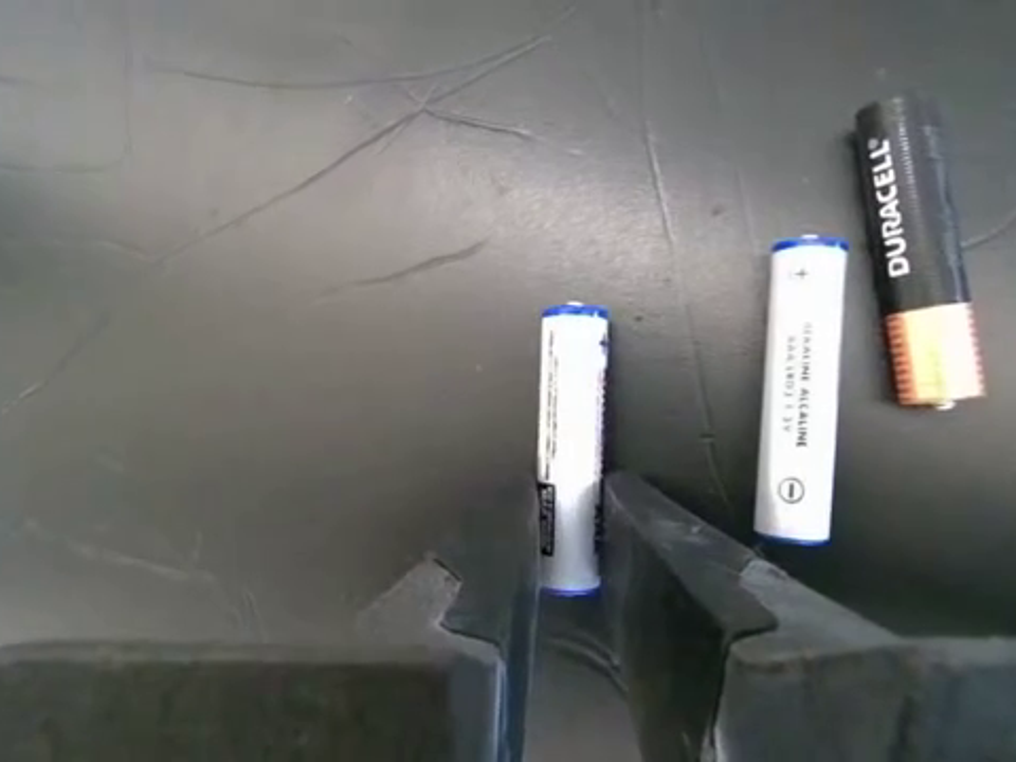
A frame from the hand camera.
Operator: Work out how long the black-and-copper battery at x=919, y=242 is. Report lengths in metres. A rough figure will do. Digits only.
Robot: 0.04
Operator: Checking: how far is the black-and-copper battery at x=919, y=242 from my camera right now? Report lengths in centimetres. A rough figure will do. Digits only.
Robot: 10
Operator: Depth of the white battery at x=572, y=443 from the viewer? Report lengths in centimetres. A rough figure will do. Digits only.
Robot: 11
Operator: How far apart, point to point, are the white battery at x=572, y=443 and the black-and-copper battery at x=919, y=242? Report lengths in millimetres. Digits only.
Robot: 57
